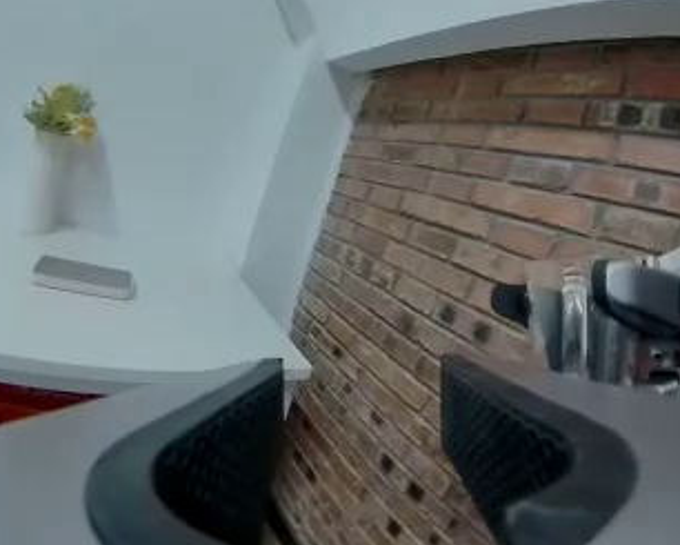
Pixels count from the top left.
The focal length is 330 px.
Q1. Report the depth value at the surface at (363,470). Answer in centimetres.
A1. 74.6

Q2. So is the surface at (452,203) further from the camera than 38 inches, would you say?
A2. No.

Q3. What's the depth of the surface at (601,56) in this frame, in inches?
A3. 15.5

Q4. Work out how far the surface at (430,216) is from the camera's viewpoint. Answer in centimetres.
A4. 67.6

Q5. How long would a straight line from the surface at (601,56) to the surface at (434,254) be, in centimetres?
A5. 48.3

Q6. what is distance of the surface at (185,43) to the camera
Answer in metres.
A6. 0.742

